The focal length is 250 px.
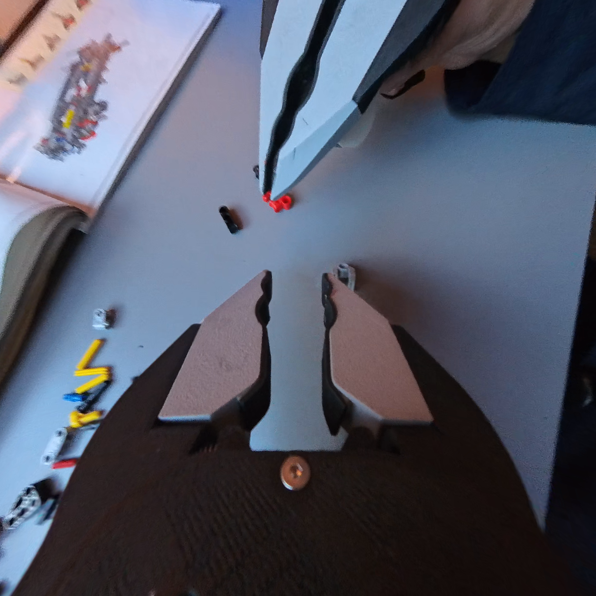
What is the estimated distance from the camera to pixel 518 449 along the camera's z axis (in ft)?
0.490

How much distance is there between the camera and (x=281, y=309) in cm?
18.3

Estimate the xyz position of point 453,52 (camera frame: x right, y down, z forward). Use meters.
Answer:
(0.095, -0.149, 0.152)

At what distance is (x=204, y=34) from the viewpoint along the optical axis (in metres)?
0.251

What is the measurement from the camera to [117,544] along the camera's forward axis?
0.135ft

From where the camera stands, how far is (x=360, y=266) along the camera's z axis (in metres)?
0.185

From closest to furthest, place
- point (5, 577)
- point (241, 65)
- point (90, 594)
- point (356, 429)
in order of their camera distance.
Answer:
point (90, 594)
point (356, 429)
point (5, 577)
point (241, 65)

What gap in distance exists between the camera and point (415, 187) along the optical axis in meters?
0.197

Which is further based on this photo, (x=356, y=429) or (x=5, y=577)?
(x=5, y=577)

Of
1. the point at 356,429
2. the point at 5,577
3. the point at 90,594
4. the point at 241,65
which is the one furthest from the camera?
the point at 241,65

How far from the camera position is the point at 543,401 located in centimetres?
15.4

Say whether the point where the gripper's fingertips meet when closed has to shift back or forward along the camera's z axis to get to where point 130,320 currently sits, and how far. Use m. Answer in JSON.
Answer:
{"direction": "forward", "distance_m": 0.038}

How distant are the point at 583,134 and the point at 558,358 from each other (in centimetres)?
17.8

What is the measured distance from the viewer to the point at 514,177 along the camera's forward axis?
191 mm

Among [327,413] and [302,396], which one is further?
[302,396]

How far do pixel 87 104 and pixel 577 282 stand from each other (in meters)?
0.435

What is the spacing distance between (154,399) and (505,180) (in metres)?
0.261

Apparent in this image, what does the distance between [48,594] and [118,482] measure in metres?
0.016

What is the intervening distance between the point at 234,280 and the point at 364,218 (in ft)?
0.366

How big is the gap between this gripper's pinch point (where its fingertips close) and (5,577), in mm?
264

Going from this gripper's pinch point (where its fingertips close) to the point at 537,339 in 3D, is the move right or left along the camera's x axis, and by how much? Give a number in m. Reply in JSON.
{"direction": "right", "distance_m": 0.157}

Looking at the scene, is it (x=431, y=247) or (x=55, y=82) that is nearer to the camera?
(x=431, y=247)

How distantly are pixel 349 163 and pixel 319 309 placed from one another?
12.5 cm

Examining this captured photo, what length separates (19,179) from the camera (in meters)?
0.226

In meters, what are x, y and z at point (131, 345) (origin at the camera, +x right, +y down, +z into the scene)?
(-0.124, 0.035, 0.186)

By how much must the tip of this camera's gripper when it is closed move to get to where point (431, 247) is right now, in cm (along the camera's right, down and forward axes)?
(9.8, -2.2, 3.2)

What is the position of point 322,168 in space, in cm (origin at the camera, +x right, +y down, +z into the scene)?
(2.1, -10.8, 20.8)
